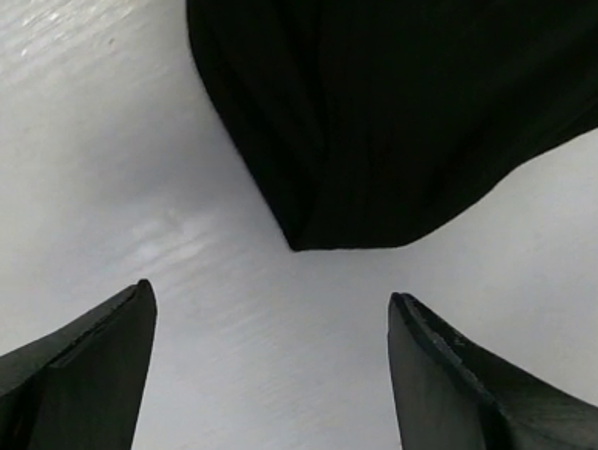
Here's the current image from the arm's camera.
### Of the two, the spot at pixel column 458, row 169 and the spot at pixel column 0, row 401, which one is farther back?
the spot at pixel column 458, row 169

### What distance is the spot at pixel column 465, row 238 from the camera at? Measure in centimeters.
23.1cm

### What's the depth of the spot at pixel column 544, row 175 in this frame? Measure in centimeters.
22.7cm

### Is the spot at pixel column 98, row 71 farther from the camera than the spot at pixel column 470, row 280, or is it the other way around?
the spot at pixel column 470, row 280

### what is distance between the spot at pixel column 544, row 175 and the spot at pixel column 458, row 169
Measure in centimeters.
4.0cm

